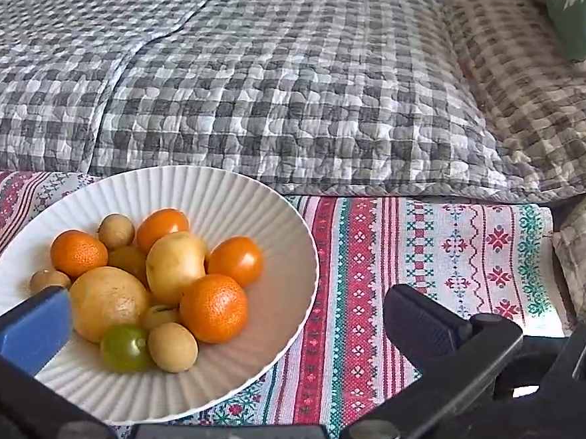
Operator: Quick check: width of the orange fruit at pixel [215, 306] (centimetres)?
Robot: 3.6 cm
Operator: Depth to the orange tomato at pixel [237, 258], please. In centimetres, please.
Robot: 28.7 cm
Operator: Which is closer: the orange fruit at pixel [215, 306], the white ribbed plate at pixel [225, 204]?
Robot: the orange fruit
